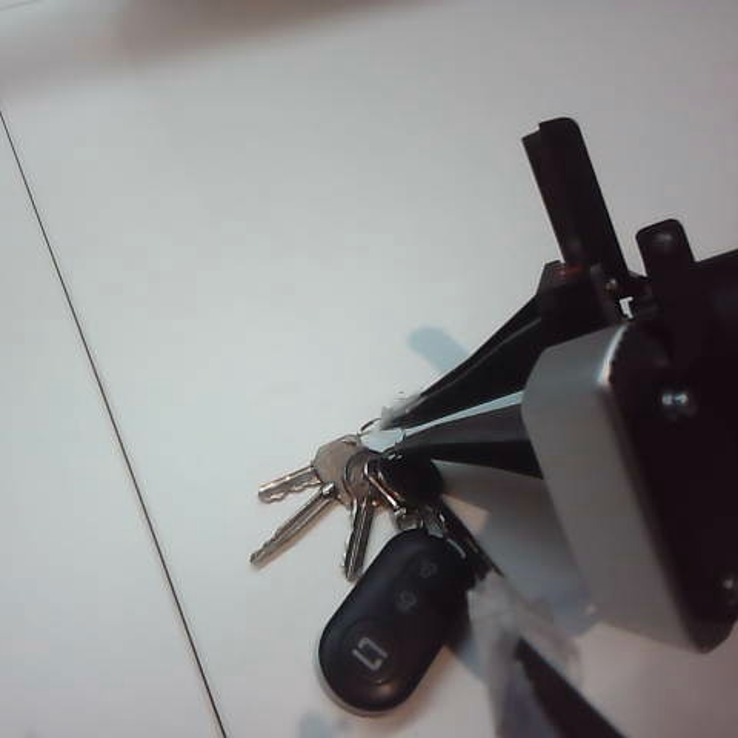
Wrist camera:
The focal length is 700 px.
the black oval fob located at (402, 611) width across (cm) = 3.5
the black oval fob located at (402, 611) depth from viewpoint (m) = 0.240
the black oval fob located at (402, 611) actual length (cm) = 6.9
